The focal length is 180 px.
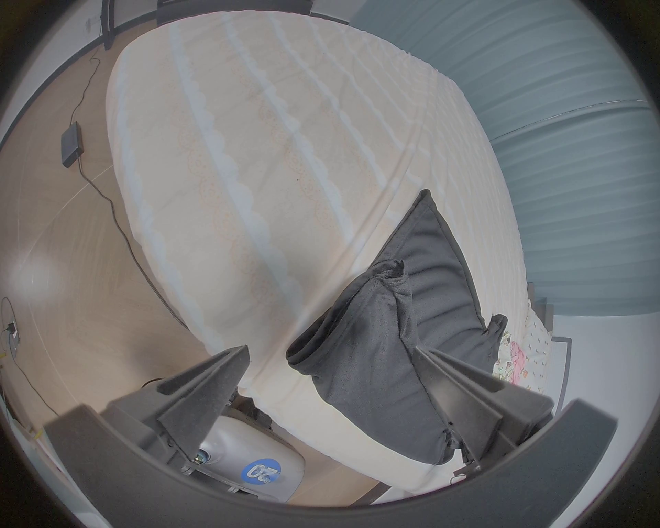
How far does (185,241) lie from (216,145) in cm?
8.3

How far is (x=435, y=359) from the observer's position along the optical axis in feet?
0.233

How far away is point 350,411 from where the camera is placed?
157 mm

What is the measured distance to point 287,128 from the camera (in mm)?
147

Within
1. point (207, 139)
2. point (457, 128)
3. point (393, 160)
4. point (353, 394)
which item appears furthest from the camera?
point (457, 128)

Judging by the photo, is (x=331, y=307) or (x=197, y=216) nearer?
(x=197, y=216)

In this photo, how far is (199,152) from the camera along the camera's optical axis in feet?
0.363

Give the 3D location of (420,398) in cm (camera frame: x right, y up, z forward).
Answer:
(13.6, -20.2, 21.0)

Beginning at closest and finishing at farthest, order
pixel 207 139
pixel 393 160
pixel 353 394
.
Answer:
1. pixel 207 139
2. pixel 353 394
3. pixel 393 160

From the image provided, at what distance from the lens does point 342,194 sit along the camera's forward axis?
170 millimetres

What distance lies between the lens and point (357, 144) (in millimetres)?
187

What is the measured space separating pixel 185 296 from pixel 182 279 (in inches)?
0.52

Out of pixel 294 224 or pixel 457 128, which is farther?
pixel 457 128

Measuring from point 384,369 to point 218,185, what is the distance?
237mm

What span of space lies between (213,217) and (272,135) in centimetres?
9.4

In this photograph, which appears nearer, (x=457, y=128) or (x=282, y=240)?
(x=282, y=240)

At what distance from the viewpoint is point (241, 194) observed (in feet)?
0.417

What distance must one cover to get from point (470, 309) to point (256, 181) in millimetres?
405

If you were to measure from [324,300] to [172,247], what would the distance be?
130 millimetres

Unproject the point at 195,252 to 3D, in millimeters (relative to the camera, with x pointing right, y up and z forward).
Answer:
(-98, 9, 113)

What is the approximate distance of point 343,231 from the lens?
0.168 m

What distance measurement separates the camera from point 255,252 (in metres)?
0.131

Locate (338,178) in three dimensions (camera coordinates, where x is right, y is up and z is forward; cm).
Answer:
(0.9, 8.6, 16.9)
